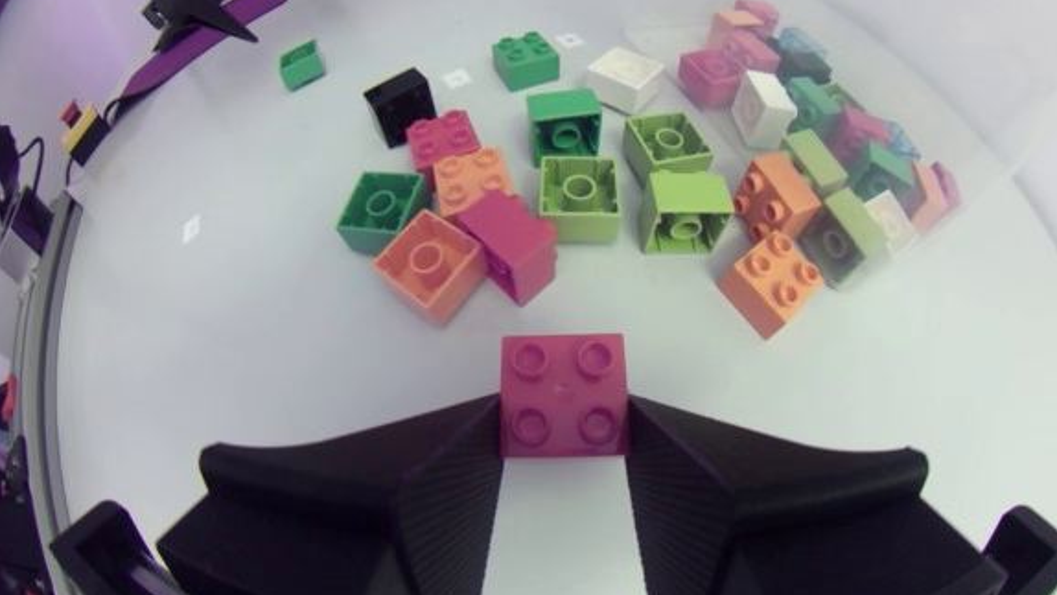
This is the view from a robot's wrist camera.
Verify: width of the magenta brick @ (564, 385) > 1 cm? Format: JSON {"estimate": true}
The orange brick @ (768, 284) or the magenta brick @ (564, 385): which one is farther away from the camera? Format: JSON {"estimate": "orange brick"}
